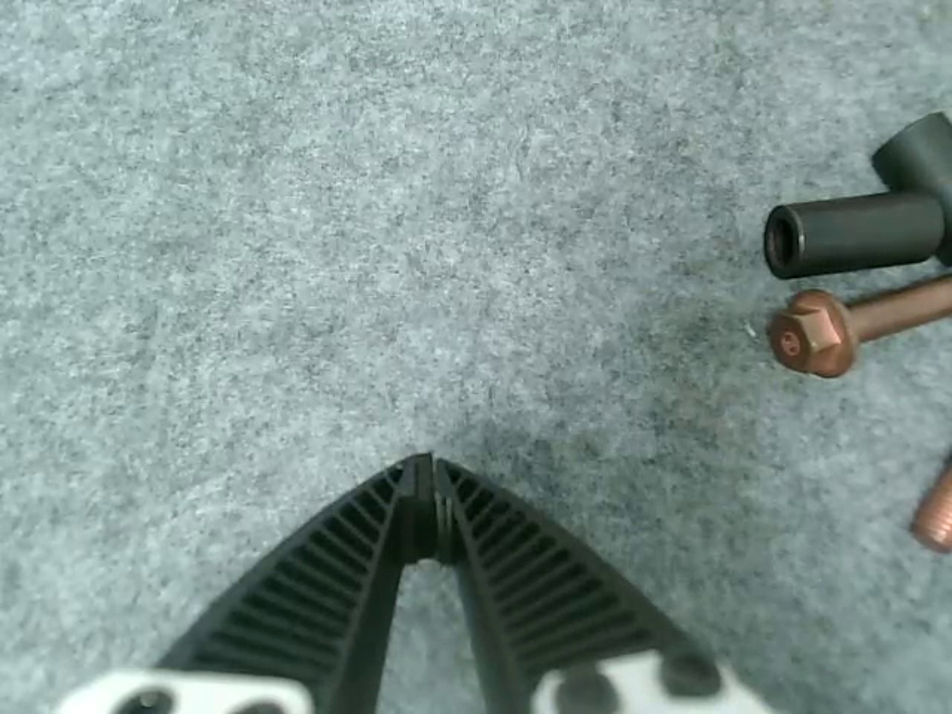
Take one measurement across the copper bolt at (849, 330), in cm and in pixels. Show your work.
Actual size ≈ 3.5 cm
Edges: (771, 338), (923, 323)
Size in the image = √((923 - 771)² + (338 - 323)²) = 153 px
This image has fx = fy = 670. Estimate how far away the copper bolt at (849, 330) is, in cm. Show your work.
Depth = focal length · actual size / size in the image = 670 · 3.5 / 153 = 15.3 cm
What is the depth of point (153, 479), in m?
0.157
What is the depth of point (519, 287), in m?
0.170
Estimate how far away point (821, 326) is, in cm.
14.7
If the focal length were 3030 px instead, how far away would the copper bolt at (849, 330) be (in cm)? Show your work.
Depth = focal length · actual size / size in the image = 3030 · 3.5 / 153 = 69.3 cm
